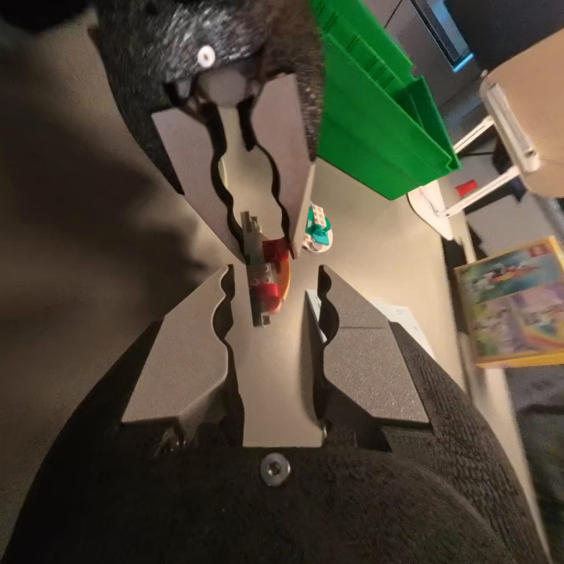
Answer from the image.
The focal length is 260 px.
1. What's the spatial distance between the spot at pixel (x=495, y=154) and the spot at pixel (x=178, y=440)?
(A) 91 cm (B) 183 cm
(B)
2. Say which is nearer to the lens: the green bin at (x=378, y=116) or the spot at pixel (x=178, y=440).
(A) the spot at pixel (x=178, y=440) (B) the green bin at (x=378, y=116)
(A)
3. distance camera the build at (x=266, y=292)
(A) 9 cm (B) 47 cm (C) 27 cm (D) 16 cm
(D)
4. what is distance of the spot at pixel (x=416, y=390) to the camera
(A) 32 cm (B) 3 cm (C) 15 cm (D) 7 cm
(D)
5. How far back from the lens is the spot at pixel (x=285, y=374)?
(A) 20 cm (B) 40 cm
(A)
